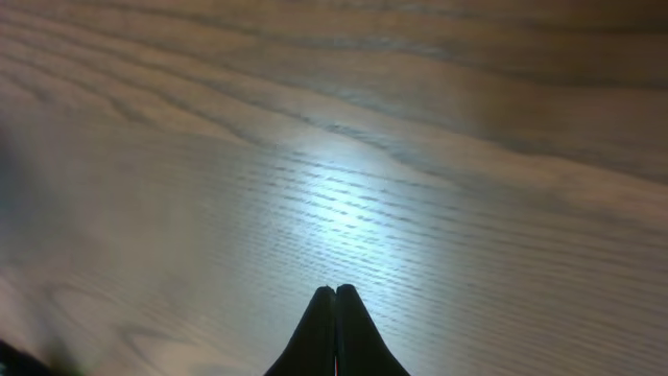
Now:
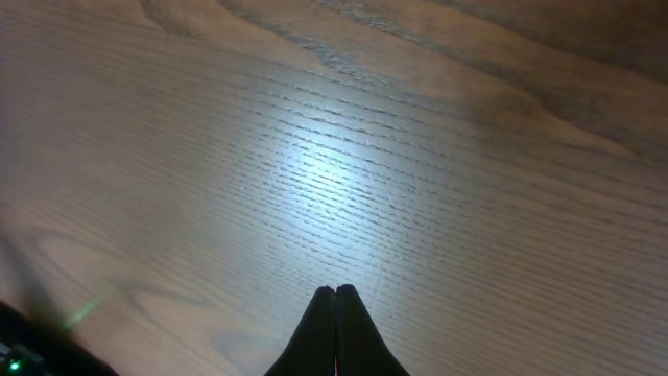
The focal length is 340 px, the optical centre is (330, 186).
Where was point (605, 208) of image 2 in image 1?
[454, 235]
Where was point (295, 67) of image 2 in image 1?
[218, 143]
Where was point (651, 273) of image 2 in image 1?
[502, 286]
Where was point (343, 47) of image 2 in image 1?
[246, 127]
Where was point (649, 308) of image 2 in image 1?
[511, 317]
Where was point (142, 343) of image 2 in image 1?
out of view
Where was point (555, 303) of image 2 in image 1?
[444, 319]
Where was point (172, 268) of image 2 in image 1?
[157, 311]
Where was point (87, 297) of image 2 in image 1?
[94, 343]
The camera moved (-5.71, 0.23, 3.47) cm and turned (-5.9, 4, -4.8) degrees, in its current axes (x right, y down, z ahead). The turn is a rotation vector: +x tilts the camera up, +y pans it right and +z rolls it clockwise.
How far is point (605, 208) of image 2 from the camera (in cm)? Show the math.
Same point in image 1: (454, 235)
Lens distortion: small
Without the rotation = (454, 235) rotated by (5.9, -4, 4.8) degrees = (424, 208)
Shift in x = 424 - 605 = -181 px
Pixels from centre = 424 - 330 = 94 px
Depth = (focal length × move right - pixels from centre × move ahead) / shift = (340 × (-5.71) - 94 × 3.47) / (-181) = (-1941.4 - 326.18) / (-181) = -2267.58 / (-181) = 12.5 cm
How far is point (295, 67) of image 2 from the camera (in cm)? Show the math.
Same point in image 1: (218, 143)
Lens distortion: small
Without the rotation = (218, 143) rotated by (5.9, -4, 4.8) degrees = (194, 94)
Shift in x = 194 - 295 = -101 px
Pixels from centre = 194 - 330 = -136 px
Depth = (focal length × move right - pixels from centre × move ahead) / shift = (340 × (-5.71) - (-136) × 3.47) / (-101) = (-1941.4 - (-471.92)) / (-101) = -1469.48 / (-101) = 14.5 cm
